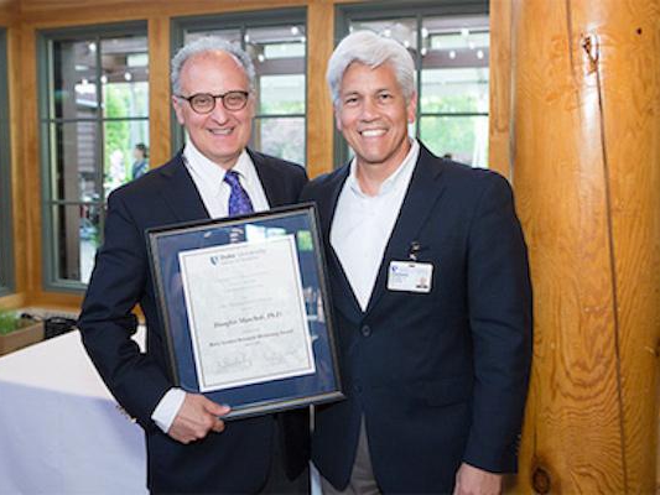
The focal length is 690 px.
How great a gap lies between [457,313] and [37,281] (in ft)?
17.0

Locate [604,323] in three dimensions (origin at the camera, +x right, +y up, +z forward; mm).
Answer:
(488, -135, 1230)

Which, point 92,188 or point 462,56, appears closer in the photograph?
point 462,56

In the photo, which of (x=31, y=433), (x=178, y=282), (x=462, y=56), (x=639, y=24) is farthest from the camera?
(x=462, y=56)

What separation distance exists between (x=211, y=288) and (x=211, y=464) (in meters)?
0.43

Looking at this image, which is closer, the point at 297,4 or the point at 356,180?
the point at 356,180

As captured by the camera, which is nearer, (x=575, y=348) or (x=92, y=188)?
(x=575, y=348)

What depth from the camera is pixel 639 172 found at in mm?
1188

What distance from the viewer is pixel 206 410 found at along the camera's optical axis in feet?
4.69

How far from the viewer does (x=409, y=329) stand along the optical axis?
1.42 m

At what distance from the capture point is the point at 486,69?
14.7ft

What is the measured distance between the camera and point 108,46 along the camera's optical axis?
5.47m

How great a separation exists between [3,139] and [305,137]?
8.66ft

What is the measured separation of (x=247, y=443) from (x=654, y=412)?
851 mm

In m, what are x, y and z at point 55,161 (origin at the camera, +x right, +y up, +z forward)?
(-2.34, 0.73, 5.81)

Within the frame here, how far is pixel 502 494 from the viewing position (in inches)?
60.3

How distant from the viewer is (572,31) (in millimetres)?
1177

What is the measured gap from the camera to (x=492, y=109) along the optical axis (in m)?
3.05

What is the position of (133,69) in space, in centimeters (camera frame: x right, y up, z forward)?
(-155, 140, 538)

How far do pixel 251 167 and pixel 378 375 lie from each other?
62 centimetres

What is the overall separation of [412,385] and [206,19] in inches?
164

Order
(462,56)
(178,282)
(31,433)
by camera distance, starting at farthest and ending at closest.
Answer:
(462,56) → (31,433) → (178,282)

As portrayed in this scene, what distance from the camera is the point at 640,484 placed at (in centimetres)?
129
